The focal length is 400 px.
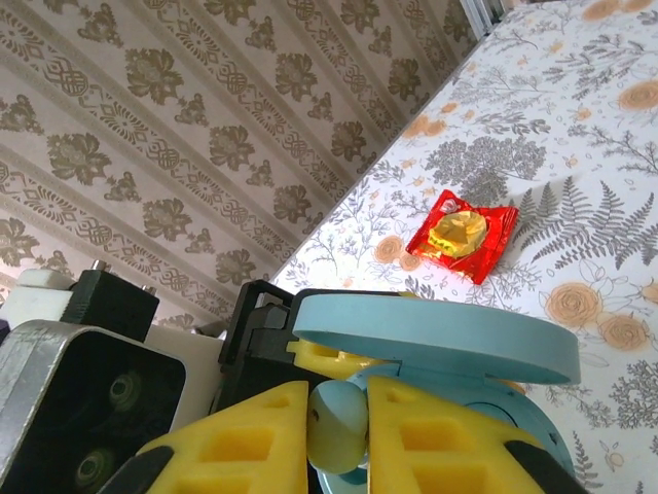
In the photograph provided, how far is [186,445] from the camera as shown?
64 millimetres

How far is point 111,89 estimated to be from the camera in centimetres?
49.2

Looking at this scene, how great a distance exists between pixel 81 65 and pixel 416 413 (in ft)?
1.837

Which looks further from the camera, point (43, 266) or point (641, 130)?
point (43, 266)

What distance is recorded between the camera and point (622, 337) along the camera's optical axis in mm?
300

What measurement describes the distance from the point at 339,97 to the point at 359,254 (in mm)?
272

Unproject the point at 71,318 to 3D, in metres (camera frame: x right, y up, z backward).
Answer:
(-0.068, -0.019, -0.104)

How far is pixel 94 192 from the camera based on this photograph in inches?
20.78

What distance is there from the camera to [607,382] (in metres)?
0.290

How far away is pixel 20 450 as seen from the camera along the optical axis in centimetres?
8.1

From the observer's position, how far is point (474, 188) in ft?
1.539

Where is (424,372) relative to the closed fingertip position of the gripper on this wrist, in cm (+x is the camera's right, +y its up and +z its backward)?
(2.3, 0.3, -1.2)

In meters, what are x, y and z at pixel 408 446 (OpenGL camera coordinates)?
(0.014, -0.036, -0.071)

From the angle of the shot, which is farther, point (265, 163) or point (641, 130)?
point (265, 163)

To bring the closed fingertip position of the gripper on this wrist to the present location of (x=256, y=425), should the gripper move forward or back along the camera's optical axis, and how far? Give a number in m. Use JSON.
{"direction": "back", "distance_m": 0.022}

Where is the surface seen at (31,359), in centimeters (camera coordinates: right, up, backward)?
(-6.4, -2.4, -8.4)

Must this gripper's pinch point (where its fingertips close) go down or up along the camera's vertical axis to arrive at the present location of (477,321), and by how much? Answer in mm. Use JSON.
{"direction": "up", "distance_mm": 21}

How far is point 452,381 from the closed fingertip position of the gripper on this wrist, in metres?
0.030

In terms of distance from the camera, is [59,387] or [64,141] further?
[64,141]

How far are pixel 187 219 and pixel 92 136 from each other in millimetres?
164

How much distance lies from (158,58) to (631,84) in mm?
545

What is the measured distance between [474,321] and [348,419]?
0.033m

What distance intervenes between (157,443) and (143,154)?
0.547 m

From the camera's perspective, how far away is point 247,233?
655 mm

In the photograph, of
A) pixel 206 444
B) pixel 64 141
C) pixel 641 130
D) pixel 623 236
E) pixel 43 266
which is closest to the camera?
pixel 206 444

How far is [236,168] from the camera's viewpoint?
60.5cm

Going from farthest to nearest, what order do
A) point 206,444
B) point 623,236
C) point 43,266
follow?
point 43,266, point 623,236, point 206,444
